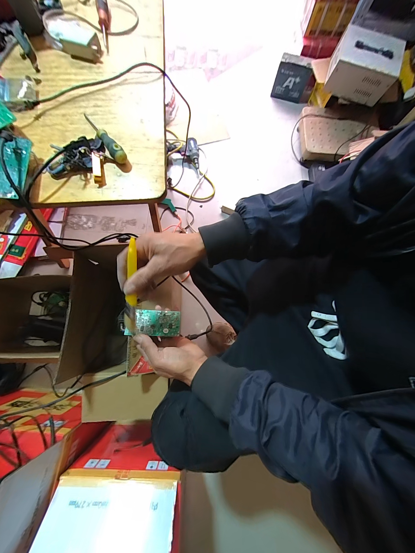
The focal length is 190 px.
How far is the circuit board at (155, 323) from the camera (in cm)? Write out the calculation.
Edges: (135, 322), (180, 324)
Actual span across the view ≈ 8.9 cm
Span in pixels = sqrt((180 - 135)^2 + (324 - 322)^2) = 45 px
Depth = focal length * actual span / span in pixels = 190 * 8.9 / 45 = 37.6 cm
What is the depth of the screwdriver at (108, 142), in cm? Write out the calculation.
Edges: (83, 115), (127, 159)
Actual span across the view ≈ 11.6 cm
Span in pixels = sqrt((127 - 83)^2 + (159 - 115)^2) = 62 px
Depth = focal length * actual span / span in pixels = 190 * 11.6 / 62 = 35.5 cm
